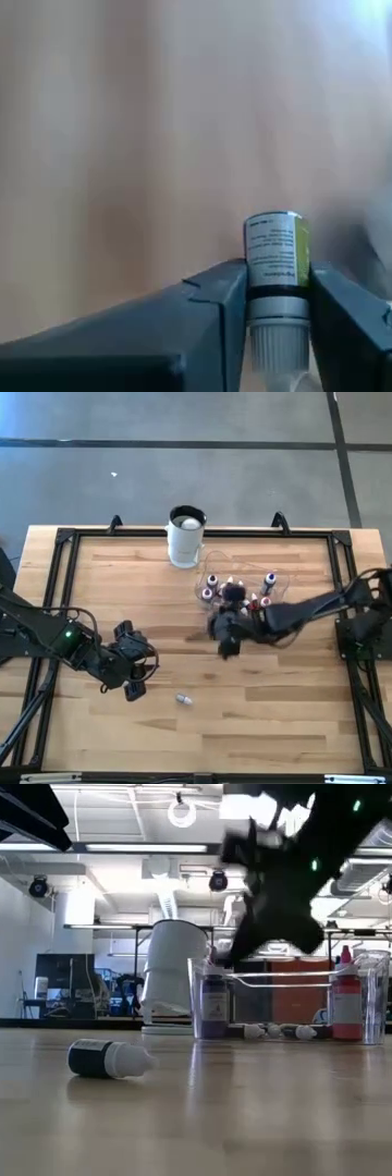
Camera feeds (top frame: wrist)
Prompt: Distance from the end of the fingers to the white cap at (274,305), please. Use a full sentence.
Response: From the end effector fingertips to the white cap at (274,305) it is 1.6 cm.

